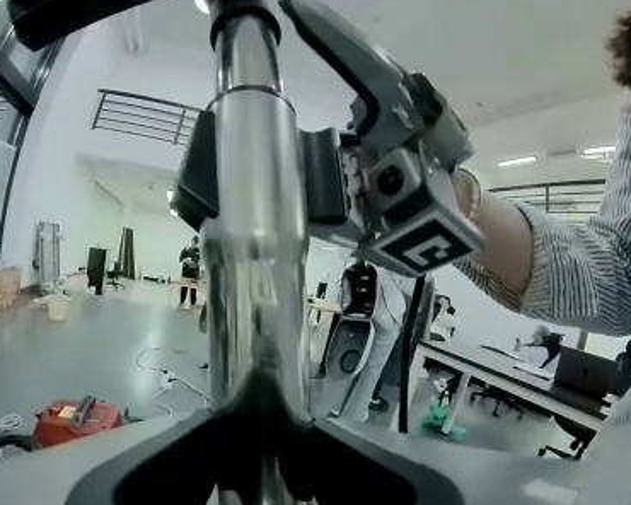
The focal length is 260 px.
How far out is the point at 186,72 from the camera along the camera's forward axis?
13.777 ft

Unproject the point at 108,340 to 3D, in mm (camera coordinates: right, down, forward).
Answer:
(-2049, 846, 1935)

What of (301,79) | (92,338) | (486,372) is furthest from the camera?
(301,79)

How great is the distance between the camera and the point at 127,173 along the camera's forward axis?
4176mm

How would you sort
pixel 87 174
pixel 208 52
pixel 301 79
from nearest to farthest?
pixel 87 174, pixel 208 52, pixel 301 79

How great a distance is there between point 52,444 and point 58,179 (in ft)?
14.360

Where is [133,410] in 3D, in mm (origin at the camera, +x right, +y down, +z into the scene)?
(-1056, 936, 1100)

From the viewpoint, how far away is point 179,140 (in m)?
4.206

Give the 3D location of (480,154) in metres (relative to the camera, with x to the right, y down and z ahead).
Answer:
(4.408, -2.646, 6.454)

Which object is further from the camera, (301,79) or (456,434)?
(301,79)

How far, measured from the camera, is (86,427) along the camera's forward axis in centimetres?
44.9

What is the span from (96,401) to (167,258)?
6.565 m

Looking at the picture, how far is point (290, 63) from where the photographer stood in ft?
16.580

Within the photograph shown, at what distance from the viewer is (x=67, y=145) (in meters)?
2.810

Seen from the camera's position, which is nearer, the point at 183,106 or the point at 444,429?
the point at 444,429

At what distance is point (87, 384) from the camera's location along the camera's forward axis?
3.742 feet

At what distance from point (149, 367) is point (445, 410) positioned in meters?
2.679

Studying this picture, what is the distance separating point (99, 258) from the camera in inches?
167.32

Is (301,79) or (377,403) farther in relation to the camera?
(301,79)

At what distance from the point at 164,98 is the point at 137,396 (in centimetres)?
507.7

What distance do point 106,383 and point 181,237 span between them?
19.026 ft

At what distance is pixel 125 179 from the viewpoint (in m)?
4.484

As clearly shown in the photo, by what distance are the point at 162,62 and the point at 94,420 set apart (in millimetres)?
5962
